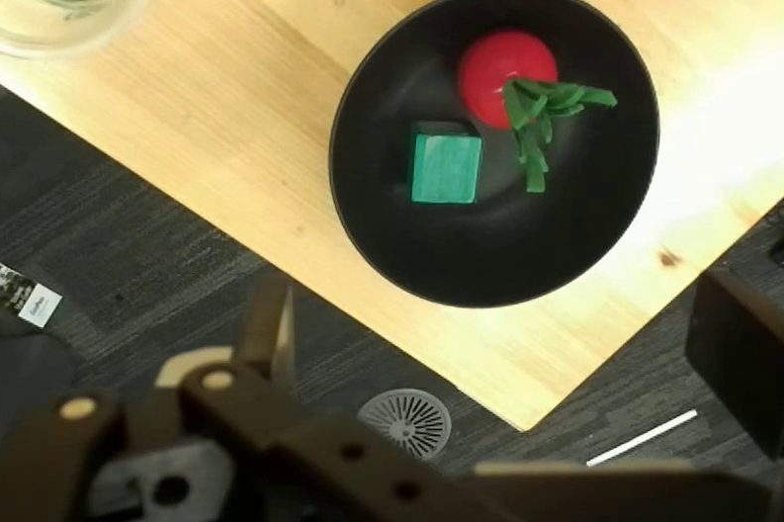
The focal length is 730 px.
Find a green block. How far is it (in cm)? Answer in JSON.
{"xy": [448, 153], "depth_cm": 40.1}
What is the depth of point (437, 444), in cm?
149.7
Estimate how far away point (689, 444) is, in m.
1.588
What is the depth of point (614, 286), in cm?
46.9
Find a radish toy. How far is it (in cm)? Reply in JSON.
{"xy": [514, 94], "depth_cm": 34.1}
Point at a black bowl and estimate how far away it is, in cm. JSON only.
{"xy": [487, 252], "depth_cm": 43.2}
